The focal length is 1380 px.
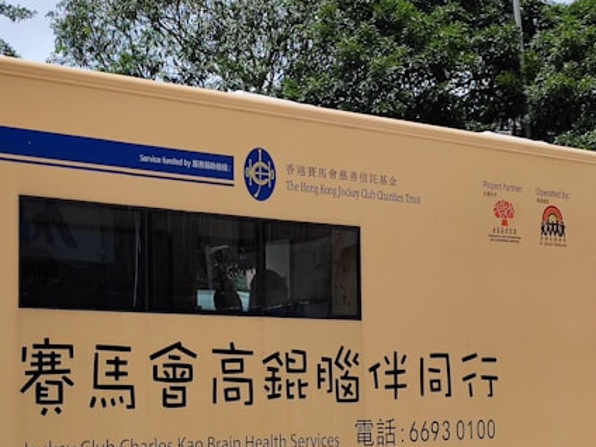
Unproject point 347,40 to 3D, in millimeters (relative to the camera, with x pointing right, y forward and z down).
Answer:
(941, 26468, -3481)

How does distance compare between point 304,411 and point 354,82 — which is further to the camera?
point 354,82

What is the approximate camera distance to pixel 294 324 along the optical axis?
303 inches

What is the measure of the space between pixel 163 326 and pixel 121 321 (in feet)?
0.85

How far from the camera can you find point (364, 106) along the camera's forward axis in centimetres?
2647

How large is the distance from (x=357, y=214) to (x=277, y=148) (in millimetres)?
667

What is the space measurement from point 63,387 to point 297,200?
72.8 inches

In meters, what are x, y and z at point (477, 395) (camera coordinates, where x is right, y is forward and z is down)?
(1.11, 8.57, 1.07)

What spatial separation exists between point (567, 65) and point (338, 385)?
17.8 m

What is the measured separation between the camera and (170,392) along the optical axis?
23.3 feet

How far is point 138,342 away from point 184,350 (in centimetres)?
29

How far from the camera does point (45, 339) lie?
6661mm

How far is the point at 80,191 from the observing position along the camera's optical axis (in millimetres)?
6902

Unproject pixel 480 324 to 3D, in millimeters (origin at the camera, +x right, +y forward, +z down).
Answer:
(1138, 8660, 631)

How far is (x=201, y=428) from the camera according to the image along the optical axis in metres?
7.23

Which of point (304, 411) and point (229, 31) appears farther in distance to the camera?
point (229, 31)

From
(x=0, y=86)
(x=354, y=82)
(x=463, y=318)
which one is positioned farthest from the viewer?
(x=354, y=82)

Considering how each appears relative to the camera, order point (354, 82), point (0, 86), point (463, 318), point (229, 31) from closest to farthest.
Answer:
point (0, 86) < point (463, 318) < point (354, 82) < point (229, 31)

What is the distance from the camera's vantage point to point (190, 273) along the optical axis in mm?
7310

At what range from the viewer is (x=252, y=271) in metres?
7.58

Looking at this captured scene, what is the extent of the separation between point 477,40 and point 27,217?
788 inches

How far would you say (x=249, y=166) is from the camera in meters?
7.61

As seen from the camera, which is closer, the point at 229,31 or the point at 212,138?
the point at 212,138
